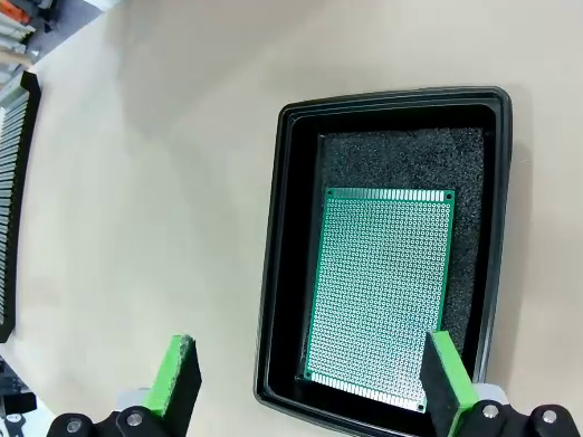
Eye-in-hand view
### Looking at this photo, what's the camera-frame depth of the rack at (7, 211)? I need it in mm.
576 mm, roughly.

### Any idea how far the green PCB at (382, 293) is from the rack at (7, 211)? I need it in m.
They're about 0.655 m apart.

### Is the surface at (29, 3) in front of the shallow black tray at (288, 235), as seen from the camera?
No.

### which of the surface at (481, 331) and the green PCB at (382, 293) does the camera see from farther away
The green PCB at (382, 293) is further away.

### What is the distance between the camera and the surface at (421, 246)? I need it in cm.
Its depth is about 21.0 cm.

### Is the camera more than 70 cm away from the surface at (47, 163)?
No.

